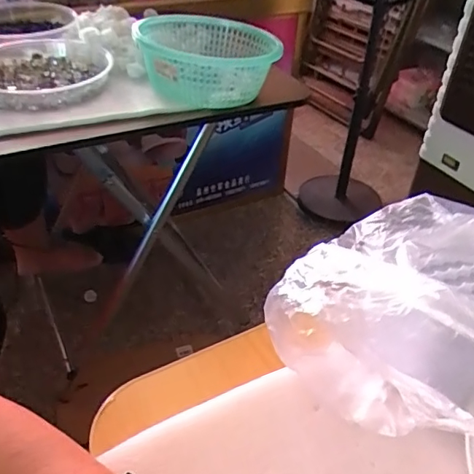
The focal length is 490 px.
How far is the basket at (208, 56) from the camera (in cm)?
82.2
